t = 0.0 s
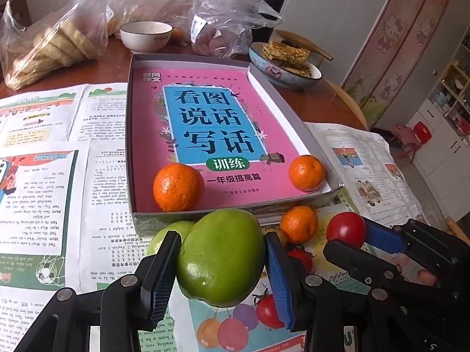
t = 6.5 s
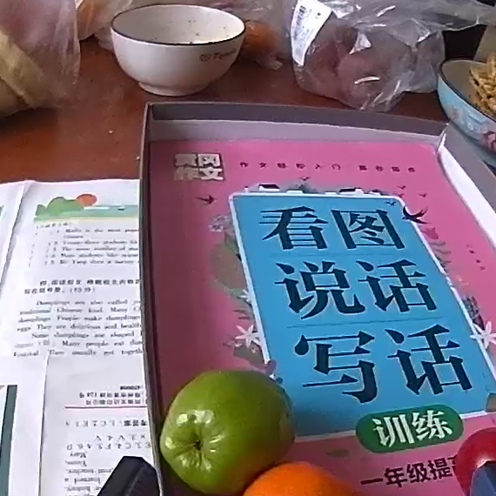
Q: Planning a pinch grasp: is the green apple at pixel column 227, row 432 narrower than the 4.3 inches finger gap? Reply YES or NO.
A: YES
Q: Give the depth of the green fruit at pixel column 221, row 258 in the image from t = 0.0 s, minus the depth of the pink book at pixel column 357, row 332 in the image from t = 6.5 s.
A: -6.6 inches
